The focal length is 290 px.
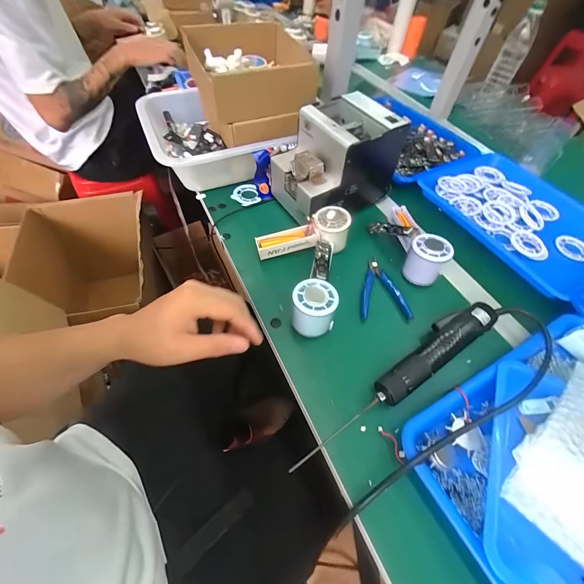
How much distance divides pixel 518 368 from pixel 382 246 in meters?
0.259

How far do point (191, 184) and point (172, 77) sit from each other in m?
0.431

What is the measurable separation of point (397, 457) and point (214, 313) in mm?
251

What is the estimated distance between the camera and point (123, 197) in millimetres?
1045

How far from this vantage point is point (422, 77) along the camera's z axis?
930mm

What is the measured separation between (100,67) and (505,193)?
3.367 ft

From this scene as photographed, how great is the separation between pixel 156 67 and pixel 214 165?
0.572 meters

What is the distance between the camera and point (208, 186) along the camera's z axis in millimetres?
541

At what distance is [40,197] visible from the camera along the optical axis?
1248 mm

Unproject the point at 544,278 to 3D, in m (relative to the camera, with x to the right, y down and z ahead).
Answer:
(0.410, -0.022, 0.467)

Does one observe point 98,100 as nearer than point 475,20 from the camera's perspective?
No

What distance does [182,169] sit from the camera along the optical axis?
18.60 inches

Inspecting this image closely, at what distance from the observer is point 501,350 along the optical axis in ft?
1.282

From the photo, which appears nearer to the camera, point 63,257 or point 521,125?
point 521,125

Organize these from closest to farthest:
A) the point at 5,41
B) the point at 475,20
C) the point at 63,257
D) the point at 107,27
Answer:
the point at 475,20 < the point at 5,41 < the point at 107,27 < the point at 63,257

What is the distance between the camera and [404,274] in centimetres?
45.6

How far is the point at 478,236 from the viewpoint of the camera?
20.86 inches

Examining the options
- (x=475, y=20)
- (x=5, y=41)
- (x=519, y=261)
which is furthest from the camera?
(x=5, y=41)

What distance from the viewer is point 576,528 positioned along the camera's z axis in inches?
10.07

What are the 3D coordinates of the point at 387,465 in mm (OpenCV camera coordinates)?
(104, 188, 310)

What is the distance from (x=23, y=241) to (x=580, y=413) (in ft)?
4.978

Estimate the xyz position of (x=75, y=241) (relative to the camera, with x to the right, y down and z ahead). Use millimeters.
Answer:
(-845, -195, 1118)

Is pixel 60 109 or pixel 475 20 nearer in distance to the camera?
pixel 475 20
